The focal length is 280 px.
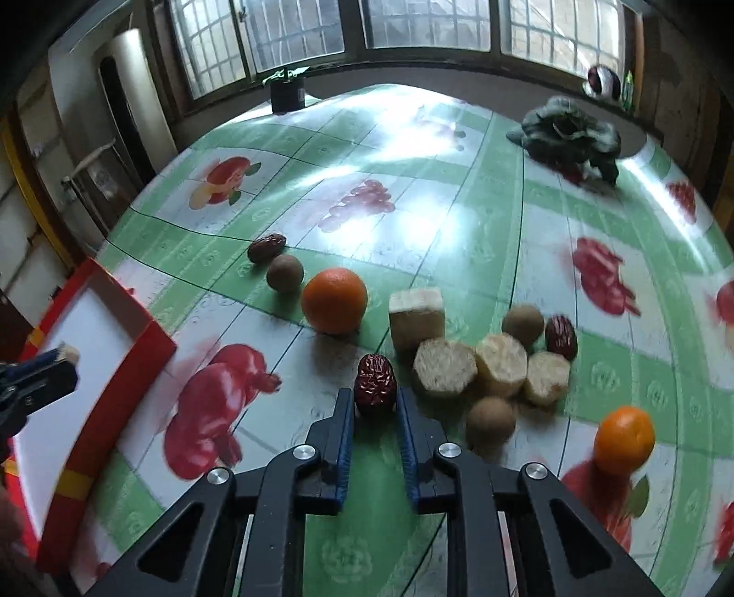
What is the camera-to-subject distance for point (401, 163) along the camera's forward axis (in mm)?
280

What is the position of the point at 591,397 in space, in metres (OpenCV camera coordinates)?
(0.120, 0.038, 0.116)

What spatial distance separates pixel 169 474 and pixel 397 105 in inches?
20.00

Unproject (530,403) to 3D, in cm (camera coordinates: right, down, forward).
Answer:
(8.0, 3.8, 12.1)

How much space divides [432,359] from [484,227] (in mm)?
138

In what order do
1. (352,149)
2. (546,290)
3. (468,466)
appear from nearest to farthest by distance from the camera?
(468,466)
(546,290)
(352,149)

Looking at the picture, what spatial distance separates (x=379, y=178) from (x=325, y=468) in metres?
0.269

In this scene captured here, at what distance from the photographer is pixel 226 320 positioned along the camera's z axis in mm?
173

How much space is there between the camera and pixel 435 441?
0.084 m

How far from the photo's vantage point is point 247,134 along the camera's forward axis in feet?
1.010

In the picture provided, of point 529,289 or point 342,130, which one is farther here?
point 342,130

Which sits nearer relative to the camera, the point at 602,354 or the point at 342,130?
the point at 602,354

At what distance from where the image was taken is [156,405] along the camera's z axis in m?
0.138

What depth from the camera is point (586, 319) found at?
0.470ft

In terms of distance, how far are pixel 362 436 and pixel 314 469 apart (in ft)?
0.164

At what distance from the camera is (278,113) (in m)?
0.340

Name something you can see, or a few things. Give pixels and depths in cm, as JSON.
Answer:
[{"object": "green fruit-print tabletop", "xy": [482, 221], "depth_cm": 20.6}, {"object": "wrinkly dark red date", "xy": [375, 379], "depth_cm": 12.3}]

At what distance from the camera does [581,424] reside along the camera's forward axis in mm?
109
